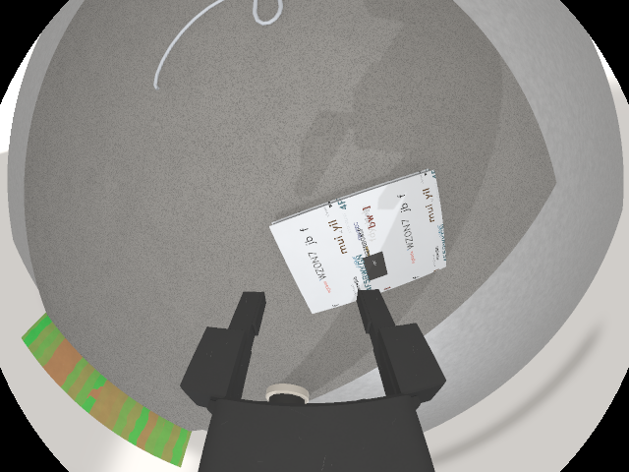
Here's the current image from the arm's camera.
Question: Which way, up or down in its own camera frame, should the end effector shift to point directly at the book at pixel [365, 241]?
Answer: Up

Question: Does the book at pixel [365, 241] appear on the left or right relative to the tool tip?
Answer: Right

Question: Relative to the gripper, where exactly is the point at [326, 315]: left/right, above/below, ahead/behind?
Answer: Right by 2.1 centimeters / down by 10.1 centimeters / forward by 8.8 centimeters

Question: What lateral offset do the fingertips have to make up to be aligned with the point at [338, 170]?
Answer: Right by 2.8 centimeters

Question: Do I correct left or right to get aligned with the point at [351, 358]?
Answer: Right

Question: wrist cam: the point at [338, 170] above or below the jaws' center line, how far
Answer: Up by 8.3 centimeters

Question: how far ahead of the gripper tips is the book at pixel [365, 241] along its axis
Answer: 7.4 centimeters

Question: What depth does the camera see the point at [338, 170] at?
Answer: 20.3 centimeters

